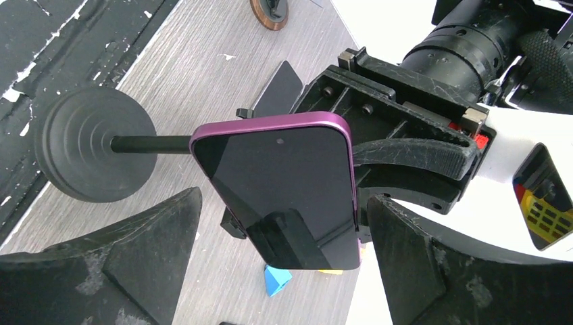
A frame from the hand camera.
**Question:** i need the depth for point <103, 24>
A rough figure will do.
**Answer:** It's about 34 cm away.

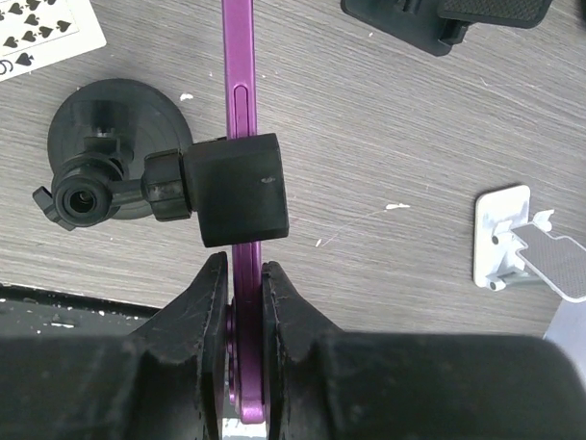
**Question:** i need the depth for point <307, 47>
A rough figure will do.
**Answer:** It's about 36 cm away.

